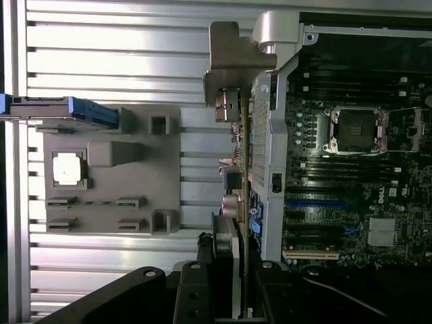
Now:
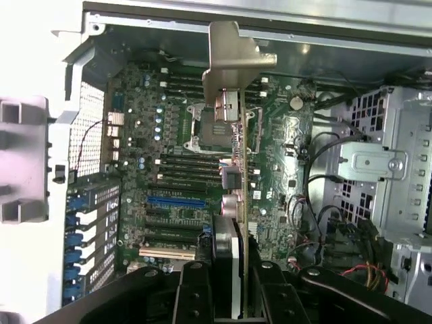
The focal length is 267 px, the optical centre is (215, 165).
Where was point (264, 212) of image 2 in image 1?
[400, 208]
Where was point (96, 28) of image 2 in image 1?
[309, 38]
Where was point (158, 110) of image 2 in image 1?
[298, 114]
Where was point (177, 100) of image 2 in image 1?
[314, 103]
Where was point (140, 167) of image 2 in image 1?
hidden
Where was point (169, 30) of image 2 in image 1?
[378, 37]
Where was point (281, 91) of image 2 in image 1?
[414, 89]
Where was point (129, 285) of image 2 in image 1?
on the gripper
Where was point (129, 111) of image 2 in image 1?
hidden
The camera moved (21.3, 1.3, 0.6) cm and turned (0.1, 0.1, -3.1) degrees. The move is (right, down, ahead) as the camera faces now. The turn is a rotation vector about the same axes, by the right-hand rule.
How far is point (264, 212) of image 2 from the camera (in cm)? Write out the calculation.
In image 1: (400, 208)
Lens distortion: small
Corrected for the turn = (400, 208) rotated by (-0.1, -0.1, 3.1) degrees = (397, 218)
Parallax in x = 397 - 264 = 133 px
Pixels from centre = 397 - 215 = 182 px
Depth = (focal length * move right - pixels from centre * move ahead) / parallax = (267 * 21.3 - 182 * 0.6) / 133 = (5687.1 - 109.2) / 133 = 5577.9 / 133 = 41.9 cm
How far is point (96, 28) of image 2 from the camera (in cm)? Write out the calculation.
In image 1: (309, 38)
Lens distortion: small
Corrected for the turn = (309, 38) rotated by (-0.1, -0.1, 3.1) degrees = (315, 44)
Parallax in x = 315 - 96 = 219 px
Pixels from centre = 315 - 215 = 100 px
Depth = (focal length * move right - pixels from centre * move ahead) / parallax = (267 * 21.3 - 100 * 0.6) / 219 = (5687.1 - 60) / 219 = 5627.1 / 219 = 25.7 cm
